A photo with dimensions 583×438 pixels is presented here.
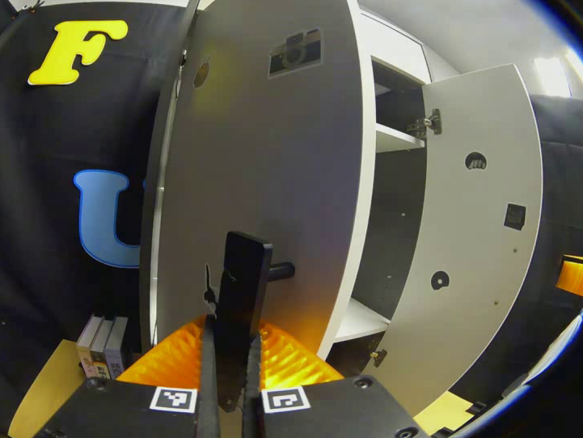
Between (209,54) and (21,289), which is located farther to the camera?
(21,289)

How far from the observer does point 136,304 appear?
25.01 inches

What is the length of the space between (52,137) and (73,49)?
31.9cm

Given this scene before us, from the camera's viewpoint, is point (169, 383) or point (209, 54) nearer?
point (169, 383)

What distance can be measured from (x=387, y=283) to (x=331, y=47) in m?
0.572

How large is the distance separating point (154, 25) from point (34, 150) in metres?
0.568

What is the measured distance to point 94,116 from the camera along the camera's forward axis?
1.597 ft

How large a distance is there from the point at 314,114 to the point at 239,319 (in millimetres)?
120

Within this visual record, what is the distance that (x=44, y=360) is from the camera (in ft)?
1.400

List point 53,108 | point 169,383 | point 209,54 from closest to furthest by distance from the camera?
point 169,383 → point 209,54 → point 53,108

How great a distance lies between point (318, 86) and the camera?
0.123 meters

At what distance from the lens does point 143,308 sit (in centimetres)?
28.9

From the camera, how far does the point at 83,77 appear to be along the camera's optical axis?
1.430ft

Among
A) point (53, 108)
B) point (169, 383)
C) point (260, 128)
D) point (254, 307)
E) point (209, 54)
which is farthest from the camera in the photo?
point (53, 108)

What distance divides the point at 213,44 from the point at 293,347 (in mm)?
305

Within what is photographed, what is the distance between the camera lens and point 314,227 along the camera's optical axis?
0.128 metres

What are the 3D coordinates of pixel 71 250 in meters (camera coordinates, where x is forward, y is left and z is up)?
(0.511, 0.572, -0.109)

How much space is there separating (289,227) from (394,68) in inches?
18.95

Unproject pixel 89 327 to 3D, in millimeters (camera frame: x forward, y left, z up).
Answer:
(397, 417, -284)

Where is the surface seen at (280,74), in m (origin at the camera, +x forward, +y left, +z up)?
(0.141, 0.002, 0.102)

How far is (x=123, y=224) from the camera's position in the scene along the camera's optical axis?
58.8 cm

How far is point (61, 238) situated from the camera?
490 mm

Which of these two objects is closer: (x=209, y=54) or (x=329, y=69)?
(x=329, y=69)
